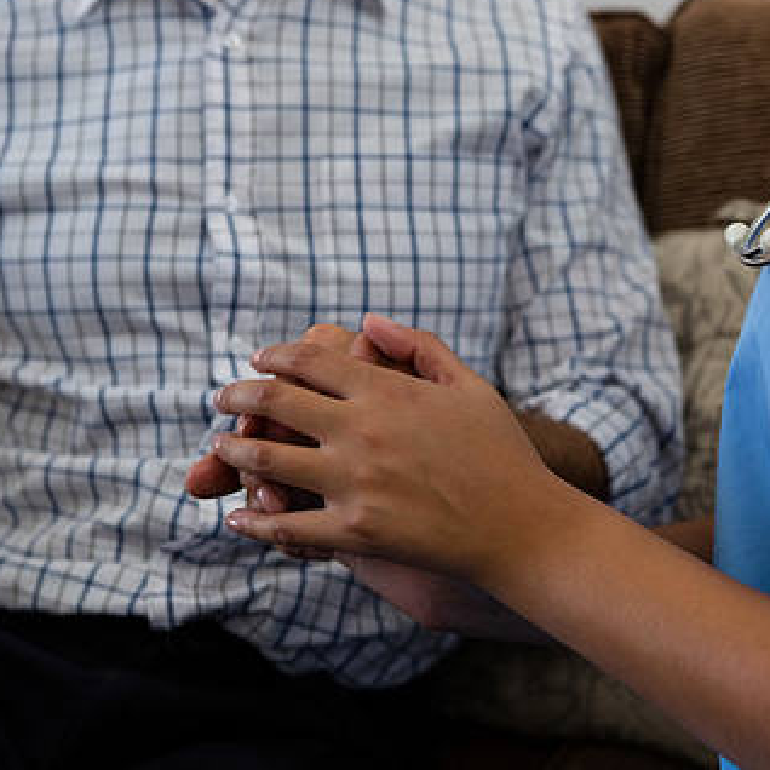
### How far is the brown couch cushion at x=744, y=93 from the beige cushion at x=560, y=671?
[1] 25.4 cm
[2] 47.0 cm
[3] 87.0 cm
2

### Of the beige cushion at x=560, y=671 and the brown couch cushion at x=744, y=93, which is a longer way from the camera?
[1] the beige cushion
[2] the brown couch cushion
2

